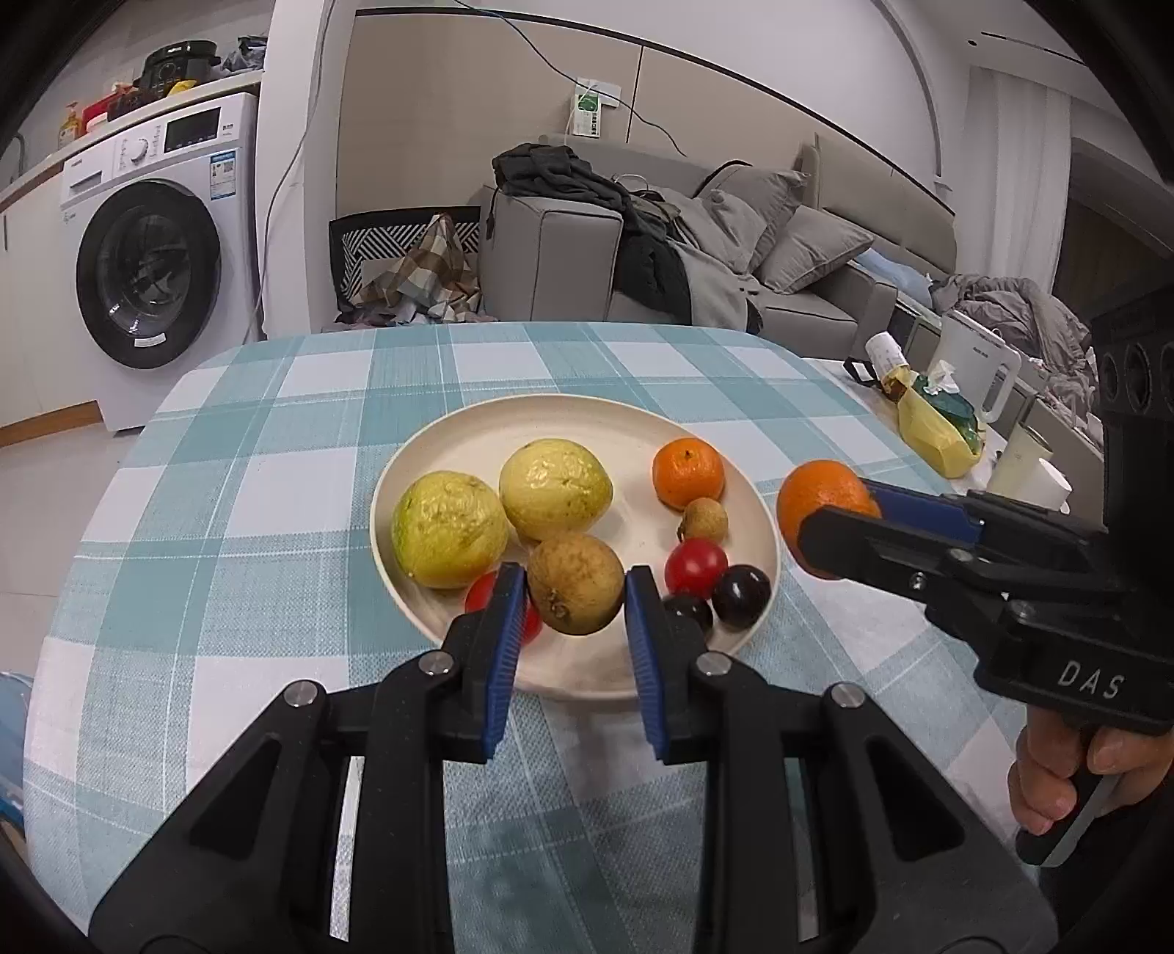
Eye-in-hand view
1. Give the pixel coordinates of a large orange.
(822, 500)
2. Check whether the camera can see a small tan fruit.
yes
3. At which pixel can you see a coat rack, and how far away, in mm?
not in this picture
